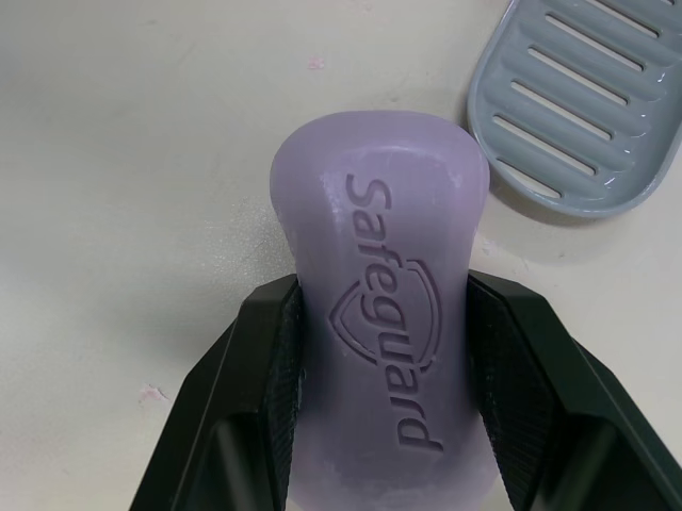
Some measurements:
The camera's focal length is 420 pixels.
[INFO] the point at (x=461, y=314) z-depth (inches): 3.4
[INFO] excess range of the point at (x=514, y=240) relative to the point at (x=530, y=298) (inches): 1.6
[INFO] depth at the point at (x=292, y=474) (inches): 3.3
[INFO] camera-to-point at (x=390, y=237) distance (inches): 3.2
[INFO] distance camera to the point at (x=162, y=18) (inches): 4.8
